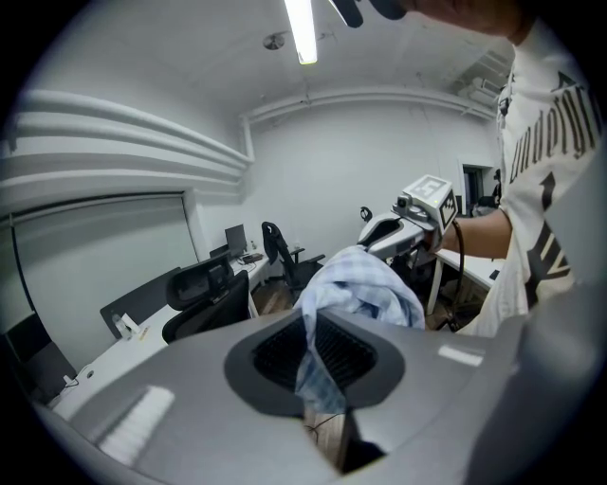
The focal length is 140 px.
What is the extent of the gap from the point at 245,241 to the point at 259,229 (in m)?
0.394

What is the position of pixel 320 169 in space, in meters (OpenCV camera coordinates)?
(0.238, -1.120, 2.079)

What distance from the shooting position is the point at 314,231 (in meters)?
2.335

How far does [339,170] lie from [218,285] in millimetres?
2171

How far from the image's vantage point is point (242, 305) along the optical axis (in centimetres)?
72.2

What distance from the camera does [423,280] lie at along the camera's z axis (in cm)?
120.7

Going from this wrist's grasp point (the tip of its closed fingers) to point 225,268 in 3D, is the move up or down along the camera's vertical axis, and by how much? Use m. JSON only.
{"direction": "down", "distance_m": 0.071}

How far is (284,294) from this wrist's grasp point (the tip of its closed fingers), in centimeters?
229.0

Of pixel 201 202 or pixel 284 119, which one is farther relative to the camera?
pixel 284 119

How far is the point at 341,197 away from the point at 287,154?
3.636ft

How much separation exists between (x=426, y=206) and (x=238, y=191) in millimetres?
2650

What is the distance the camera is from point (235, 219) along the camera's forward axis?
7.154 feet

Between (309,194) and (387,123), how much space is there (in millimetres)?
1767

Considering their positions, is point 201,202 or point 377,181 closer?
point 201,202

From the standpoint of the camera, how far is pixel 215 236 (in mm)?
1696

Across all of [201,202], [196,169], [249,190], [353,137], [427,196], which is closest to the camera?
[427,196]

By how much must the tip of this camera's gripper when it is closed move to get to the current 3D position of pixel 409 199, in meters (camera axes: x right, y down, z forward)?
(0.182, -0.129, 0.111)

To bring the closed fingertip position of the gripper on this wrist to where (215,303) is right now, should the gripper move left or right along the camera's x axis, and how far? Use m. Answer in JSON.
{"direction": "left", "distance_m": 0.370}

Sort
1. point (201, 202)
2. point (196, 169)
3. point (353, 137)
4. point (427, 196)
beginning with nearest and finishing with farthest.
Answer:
point (427, 196) < point (196, 169) < point (201, 202) < point (353, 137)

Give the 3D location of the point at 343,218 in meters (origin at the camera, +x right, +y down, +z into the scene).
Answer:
(0.619, -0.360, 2.209)

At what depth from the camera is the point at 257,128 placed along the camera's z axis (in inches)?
80.63

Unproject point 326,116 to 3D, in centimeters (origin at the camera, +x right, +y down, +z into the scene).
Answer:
(35.0, -198.5, 184.8)

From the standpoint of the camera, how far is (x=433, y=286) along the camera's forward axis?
3.573 ft

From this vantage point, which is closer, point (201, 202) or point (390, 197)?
point (201, 202)

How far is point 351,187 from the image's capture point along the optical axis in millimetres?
2074

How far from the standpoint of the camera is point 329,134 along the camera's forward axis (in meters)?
1.920

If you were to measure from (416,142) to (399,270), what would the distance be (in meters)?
2.105
